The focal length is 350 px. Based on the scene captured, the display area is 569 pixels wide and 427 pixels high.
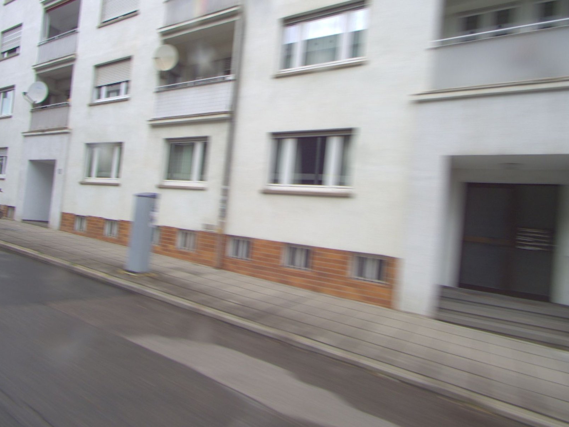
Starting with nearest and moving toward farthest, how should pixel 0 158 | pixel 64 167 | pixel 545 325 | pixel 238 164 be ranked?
pixel 545 325, pixel 238 164, pixel 64 167, pixel 0 158

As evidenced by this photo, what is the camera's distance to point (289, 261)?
8133 millimetres

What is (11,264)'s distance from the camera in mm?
7283

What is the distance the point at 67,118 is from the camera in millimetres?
13278

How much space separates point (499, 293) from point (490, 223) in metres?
1.36

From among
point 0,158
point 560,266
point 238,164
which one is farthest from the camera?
point 0,158

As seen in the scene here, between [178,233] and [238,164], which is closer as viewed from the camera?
[238,164]

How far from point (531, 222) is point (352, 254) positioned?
3481 mm

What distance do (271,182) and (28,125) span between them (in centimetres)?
1258

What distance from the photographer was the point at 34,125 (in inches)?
568

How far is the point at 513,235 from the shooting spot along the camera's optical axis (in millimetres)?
7169

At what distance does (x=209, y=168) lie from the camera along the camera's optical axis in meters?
9.52

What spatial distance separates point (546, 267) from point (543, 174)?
1.70 m

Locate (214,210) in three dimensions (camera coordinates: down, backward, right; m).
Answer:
(-0.07, -9.31, -1.87)

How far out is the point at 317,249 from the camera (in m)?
7.74

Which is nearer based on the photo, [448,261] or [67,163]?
[448,261]

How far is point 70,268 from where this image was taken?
7.41 metres

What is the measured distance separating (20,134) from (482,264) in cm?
1795

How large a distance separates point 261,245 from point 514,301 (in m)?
5.29

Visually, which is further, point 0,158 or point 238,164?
point 0,158

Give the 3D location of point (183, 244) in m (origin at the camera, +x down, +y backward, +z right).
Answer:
(0.90, -10.28, -3.00)

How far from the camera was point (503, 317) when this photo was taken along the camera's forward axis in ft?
20.3

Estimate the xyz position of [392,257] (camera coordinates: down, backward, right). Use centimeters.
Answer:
(84, -700, 212)
